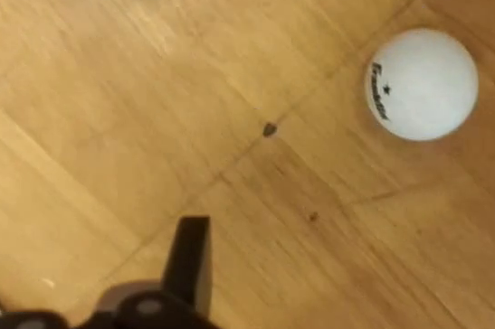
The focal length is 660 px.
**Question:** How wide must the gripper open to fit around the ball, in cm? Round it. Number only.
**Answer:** 4

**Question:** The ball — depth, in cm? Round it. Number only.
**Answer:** 23

